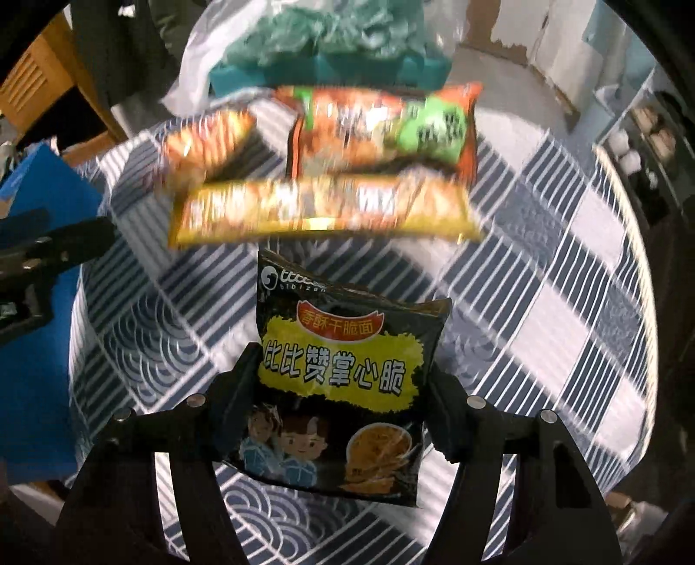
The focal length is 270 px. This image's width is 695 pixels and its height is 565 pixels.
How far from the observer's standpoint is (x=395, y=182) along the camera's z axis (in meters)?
0.163

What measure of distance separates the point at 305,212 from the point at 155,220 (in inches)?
5.27

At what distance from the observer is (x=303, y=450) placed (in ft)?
0.268

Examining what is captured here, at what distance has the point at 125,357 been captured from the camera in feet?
0.494

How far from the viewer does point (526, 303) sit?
0.166 meters

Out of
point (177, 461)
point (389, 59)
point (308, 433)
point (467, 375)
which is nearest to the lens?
point (177, 461)

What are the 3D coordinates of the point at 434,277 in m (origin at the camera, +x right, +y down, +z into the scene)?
(0.067, -0.003, 0.175)

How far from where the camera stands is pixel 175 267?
0.175 m

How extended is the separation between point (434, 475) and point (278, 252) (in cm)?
18.4

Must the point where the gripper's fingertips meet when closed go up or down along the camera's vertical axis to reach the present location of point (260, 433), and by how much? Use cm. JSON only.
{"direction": "down", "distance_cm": 2.1}

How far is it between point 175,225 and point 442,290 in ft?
0.618

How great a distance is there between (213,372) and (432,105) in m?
0.226

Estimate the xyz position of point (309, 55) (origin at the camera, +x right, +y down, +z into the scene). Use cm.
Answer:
(-3.3, -27.4, 24.0)

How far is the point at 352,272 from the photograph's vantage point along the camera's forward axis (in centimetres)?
17.7

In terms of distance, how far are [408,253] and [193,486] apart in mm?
174

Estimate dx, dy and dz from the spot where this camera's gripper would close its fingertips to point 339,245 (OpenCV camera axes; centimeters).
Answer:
(0.1, -6.0, 5.2)

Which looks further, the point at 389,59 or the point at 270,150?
the point at 389,59

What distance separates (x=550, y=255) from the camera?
174mm

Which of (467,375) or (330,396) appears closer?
(330,396)

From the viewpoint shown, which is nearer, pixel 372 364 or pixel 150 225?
pixel 372 364

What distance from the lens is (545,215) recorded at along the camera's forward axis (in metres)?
0.182

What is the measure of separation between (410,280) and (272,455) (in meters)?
0.134

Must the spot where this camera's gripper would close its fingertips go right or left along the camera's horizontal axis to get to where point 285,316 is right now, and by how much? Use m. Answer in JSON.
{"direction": "left", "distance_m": 0.020}

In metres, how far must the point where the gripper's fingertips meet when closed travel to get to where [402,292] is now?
0.067

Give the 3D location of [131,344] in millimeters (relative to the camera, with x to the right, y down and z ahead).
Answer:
(-154, 48, 154)

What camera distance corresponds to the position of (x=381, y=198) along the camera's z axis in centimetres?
16.0

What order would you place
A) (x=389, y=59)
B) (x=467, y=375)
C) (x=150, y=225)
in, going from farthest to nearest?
(x=389, y=59), (x=150, y=225), (x=467, y=375)
